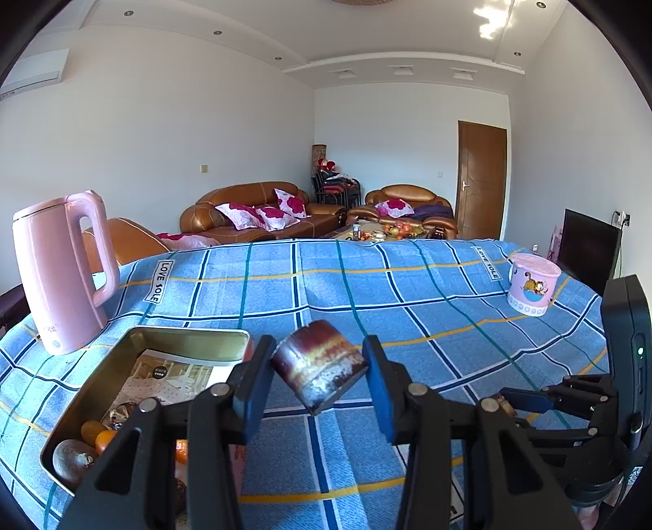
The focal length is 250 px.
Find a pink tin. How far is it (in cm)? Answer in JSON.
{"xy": [533, 291], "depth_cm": 29.1}
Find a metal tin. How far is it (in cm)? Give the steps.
Pixel: (318, 363)
Edge pixels: (289, 387), (347, 340)
Size in the image = sqrt((347 - 289)^2 + (387 - 340)^2) = 75 px
Real size ≈ 3.0 cm
Distance = focal length * real size / size in the image = 250 * 3.0 / 75 = 10.0 cm
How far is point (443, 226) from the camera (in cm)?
290.8
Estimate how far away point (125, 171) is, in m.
1.553
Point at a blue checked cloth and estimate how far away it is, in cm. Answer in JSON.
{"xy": [327, 471], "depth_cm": 13.4}
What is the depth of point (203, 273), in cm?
38.0
